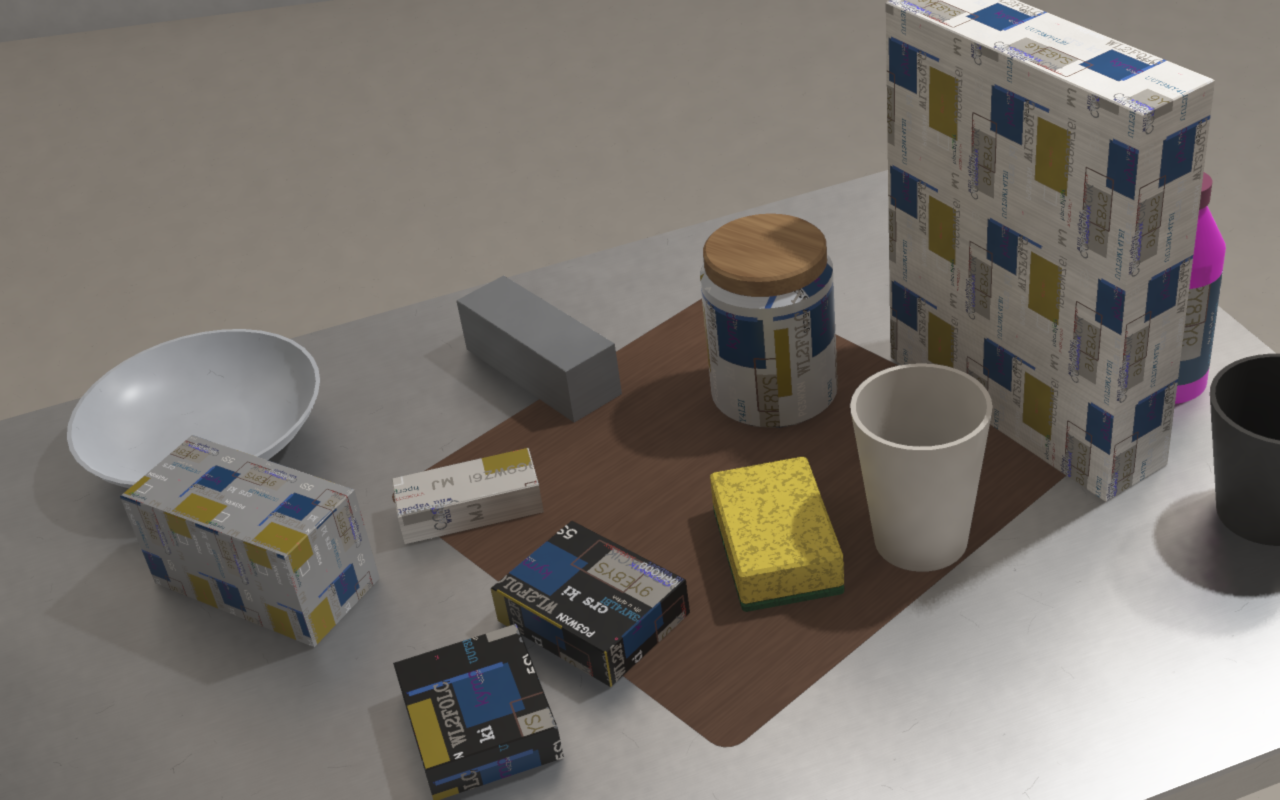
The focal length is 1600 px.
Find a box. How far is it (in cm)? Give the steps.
Position in the image: (467, 495)
Opposite edges: (397, 511), (536, 480)
Apparent size = √((536 - 397)² + (511 - 480)²) = 142 px
Actual size ≈ 9.0 cm
Distance from the camera = focal length · actual size / apparent size = 1600 · 9.0 / 142 = 101.4 cm
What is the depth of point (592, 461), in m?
1.06
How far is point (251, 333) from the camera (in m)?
1.17
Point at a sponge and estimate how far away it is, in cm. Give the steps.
Position in the image: (776, 534)
Opposite edges: (723, 543), (830, 523)
Apparent size = √((830 - 723)² + (543 - 523)²) = 109 px
Actual size ≈ 6.4 cm
Distance from the camera = focal length · actual size / apparent size = 1600 · 6.4 / 109 = 93.9 cm
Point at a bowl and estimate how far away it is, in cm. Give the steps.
Position in the image: (196, 398)
Opposite edges: (67, 429), (319, 379)
Apparent size = √((319 - 67)² + (429 - 379)²) = 257 px
Actual size ≈ 17.4 cm
Distance from the camera = focal length · actual size / apparent size = 1600 · 17.4 / 257 = 108.3 cm
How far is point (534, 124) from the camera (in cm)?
309.0
